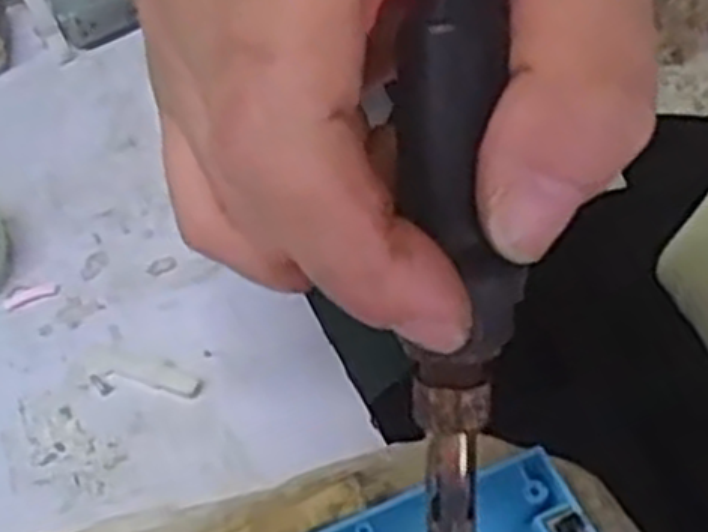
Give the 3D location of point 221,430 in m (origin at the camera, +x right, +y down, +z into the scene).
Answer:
(-0.033, 0.041, 0.272)

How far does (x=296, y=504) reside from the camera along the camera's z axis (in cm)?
21.9

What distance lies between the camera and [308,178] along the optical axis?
0.509 ft

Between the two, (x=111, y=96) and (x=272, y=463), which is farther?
(x=111, y=96)

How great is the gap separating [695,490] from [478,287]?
19.4 cm

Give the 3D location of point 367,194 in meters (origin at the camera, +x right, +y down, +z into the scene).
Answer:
(0.002, -0.010, 0.158)

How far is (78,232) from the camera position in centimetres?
30.1

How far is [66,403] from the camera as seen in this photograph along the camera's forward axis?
0.274 metres

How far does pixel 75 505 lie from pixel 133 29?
0.514ft

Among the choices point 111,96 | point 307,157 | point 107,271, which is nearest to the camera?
point 307,157

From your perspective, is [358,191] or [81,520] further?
[81,520]

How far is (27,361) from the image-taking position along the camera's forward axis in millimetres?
280

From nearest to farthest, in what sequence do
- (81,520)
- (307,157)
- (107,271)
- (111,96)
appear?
(307,157)
(81,520)
(107,271)
(111,96)

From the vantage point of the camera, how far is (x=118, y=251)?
0.300 metres

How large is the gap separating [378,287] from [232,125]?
1.24 inches

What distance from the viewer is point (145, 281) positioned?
11.62 inches

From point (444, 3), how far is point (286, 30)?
2.9cm

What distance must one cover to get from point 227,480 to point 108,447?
3.0cm

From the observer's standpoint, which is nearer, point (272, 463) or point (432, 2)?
point (432, 2)

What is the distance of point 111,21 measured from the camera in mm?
338

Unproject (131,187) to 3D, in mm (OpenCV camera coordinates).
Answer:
(-64, -23, 312)

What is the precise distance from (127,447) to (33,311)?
0.048 metres

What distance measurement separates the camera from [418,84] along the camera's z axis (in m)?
0.175
